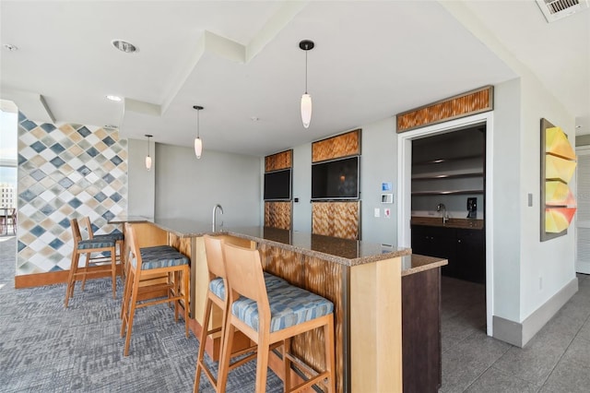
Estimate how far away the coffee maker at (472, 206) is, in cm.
455.7
